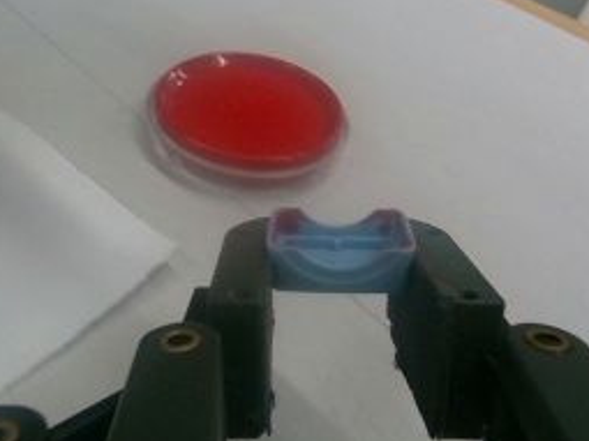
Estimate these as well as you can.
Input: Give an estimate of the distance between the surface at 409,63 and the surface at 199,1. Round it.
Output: around 12 centimetres
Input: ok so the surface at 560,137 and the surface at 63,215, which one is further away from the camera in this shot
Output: the surface at 560,137
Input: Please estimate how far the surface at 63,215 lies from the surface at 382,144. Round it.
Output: around 13 centimetres
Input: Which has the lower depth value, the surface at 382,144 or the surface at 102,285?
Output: the surface at 102,285
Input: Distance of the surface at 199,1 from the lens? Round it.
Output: around 29 centimetres
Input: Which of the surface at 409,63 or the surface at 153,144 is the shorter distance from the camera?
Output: the surface at 153,144
